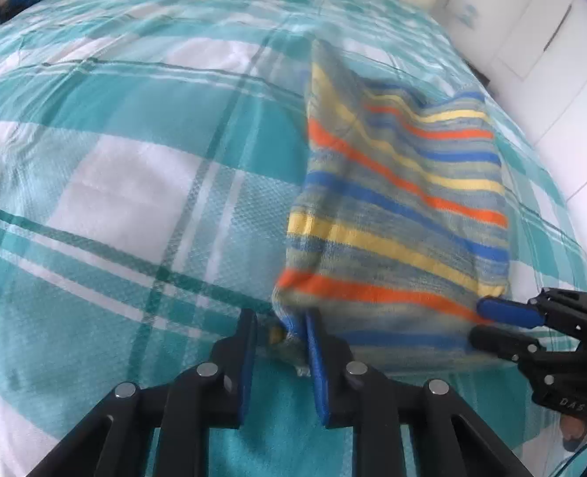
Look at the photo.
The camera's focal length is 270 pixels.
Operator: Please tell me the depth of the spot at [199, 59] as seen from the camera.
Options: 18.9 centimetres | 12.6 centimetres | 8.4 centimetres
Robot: 18.9 centimetres
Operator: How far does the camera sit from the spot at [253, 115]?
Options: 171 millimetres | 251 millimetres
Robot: 171 millimetres
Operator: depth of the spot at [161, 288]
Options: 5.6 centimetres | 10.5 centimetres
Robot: 10.5 centimetres
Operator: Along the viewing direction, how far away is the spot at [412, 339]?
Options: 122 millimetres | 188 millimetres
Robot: 122 millimetres
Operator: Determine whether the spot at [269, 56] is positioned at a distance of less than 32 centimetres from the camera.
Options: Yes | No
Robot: Yes
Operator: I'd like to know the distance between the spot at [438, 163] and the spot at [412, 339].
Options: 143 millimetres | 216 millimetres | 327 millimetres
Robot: 143 millimetres
